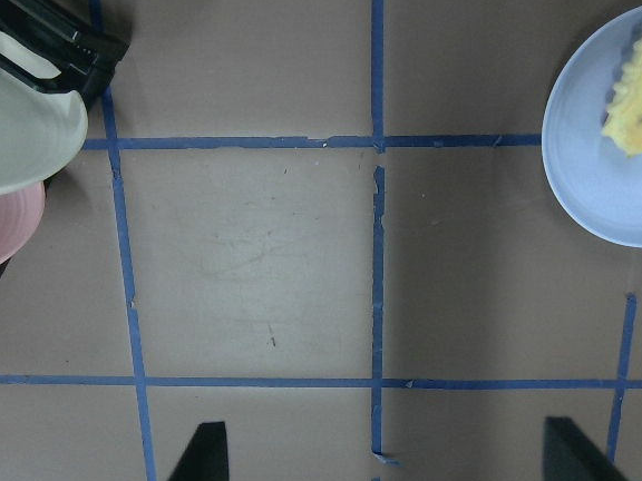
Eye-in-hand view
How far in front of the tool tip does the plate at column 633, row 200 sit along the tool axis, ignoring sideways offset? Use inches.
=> Around 12.2 inches to go.
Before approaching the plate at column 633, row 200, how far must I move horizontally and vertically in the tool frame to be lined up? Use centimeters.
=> Shift 25.1 centimeters to the right and 6.6 centimeters up.
